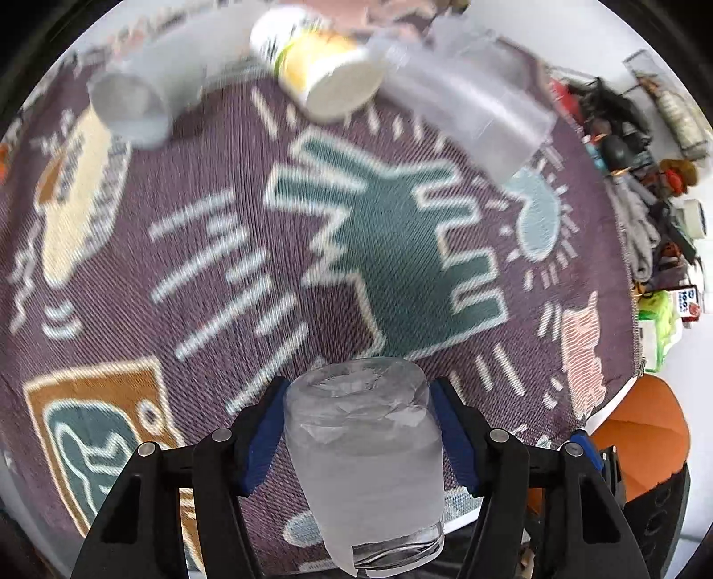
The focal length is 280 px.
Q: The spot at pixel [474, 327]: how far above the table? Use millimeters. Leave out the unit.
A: 0
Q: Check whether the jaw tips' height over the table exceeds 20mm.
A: Yep.
